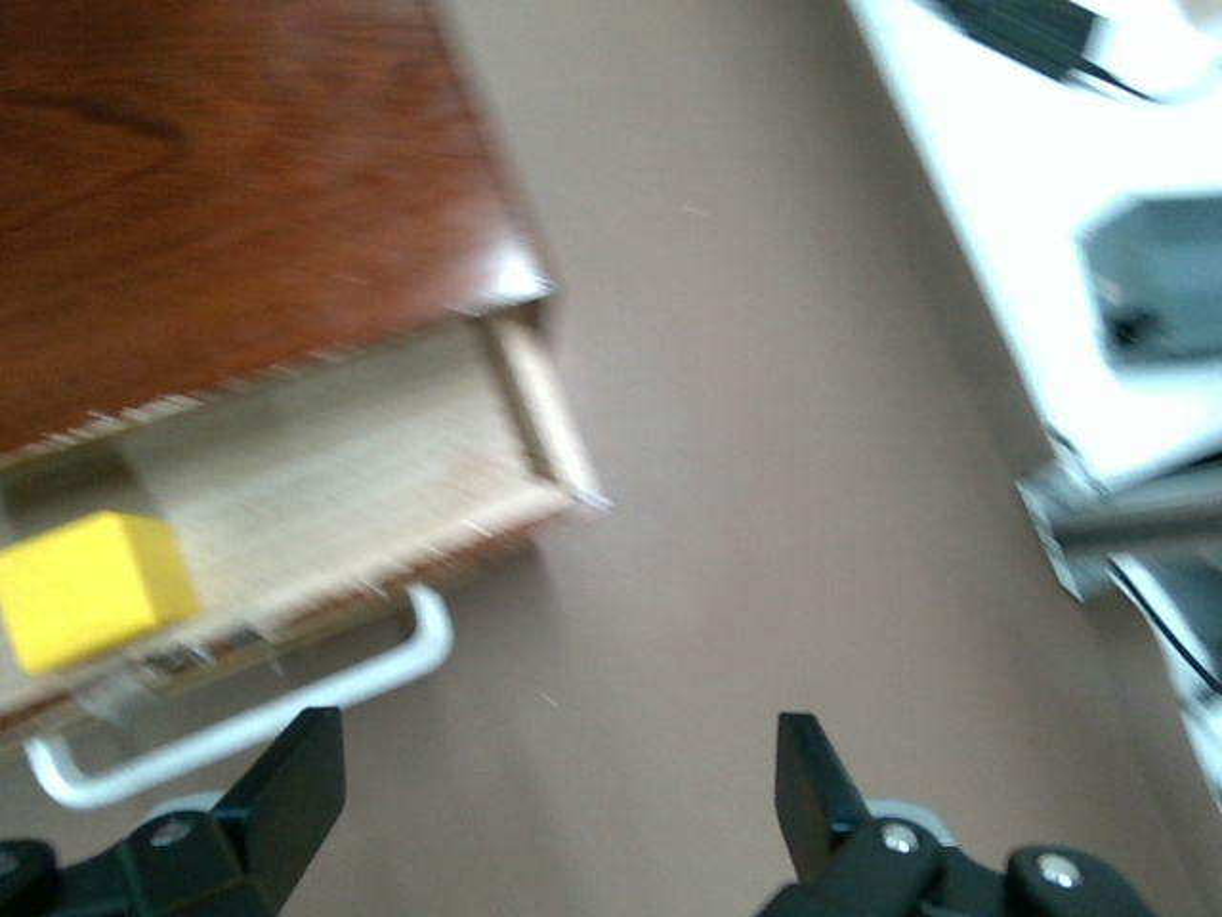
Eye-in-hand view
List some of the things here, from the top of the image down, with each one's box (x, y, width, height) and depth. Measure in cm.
1. white table: [848, 0, 374, 489]; 55.8 cm
2. brown wooden drawer cabinet: [0, 0, 598, 747]; 28.3 cm
3. yellow block: [0, 512, 199, 162]; 29.1 cm

